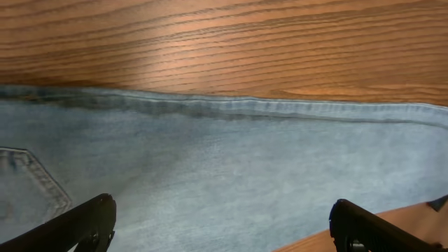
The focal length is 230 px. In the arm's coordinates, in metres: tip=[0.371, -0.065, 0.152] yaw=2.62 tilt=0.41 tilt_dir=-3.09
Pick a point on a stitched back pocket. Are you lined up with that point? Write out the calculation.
Stitched back pocket: pixel (31, 182)
Going straight down, the gripper lands at: (171, 125)
Offset right in the image: about -0.132 m
Offset up in the image: about -0.046 m
Image right, in the arm's axes = (cos(yaw), sin(yaw)) = (cos(2.62), sin(2.62)) = (-0.867, 0.498)
Image up, in the arm's axes = (-sin(yaw), cos(yaw)) = (-0.498, -0.867)
Move = offset right * image right + offset up * image up = -0.132 * (-0.867, 0.498) + (-0.046) * (-0.498, -0.867) = (0.137, -0.026) m
New position = tip + move = (0.371, -0.065) + (0.137, -0.026) = (0.508, -0.091) m
Distance to move = sqrt(0.137^2 + (-0.026)^2) = 0.139 m
Lined up (within 0.02 m)? 0.139 >= 0.02, so no
